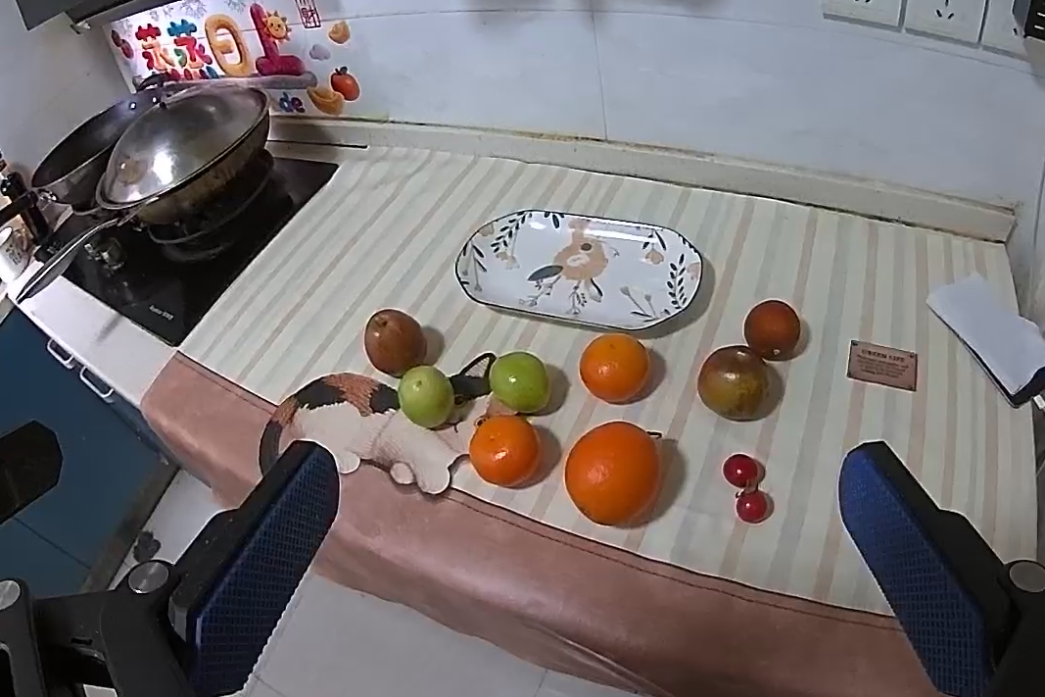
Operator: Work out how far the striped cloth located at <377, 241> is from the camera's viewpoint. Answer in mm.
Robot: 770 millimeters
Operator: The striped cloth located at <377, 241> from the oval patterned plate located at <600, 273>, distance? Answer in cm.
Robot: 31 centimeters
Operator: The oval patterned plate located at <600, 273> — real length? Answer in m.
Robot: 0.28 meters
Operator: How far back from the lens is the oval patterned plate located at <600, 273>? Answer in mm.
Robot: 676 millimeters
